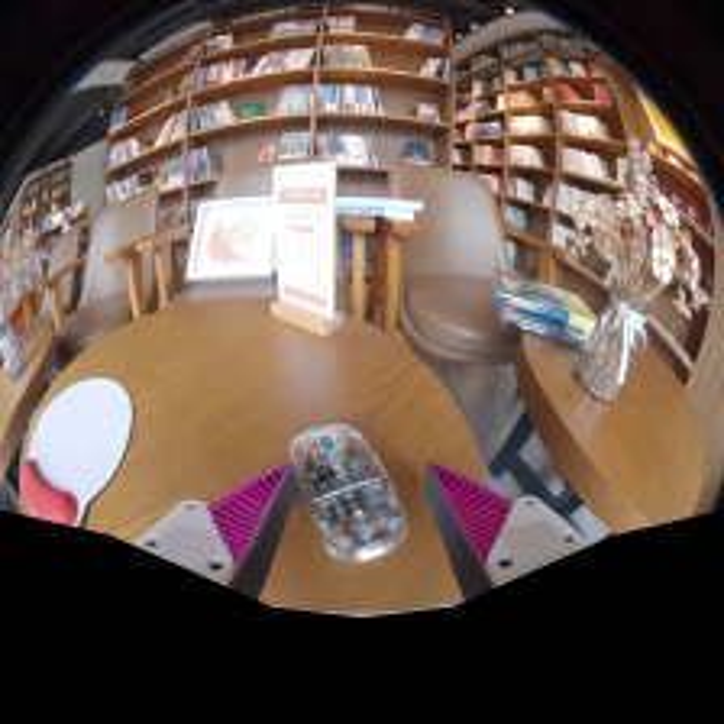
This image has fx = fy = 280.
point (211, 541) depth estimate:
7.0 centimetres
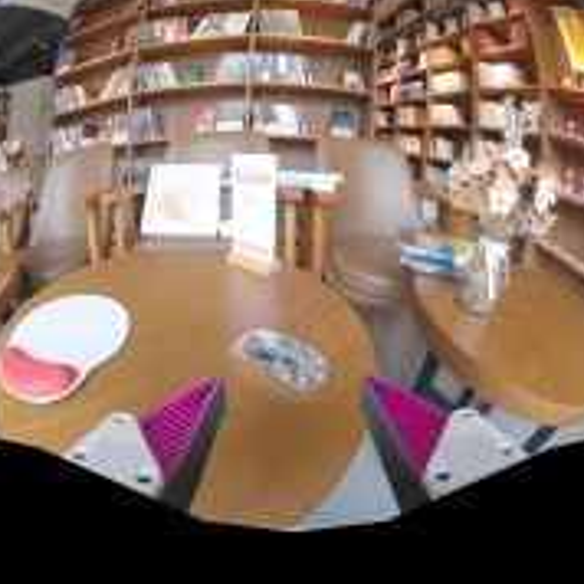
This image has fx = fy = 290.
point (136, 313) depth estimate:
39.9 centimetres
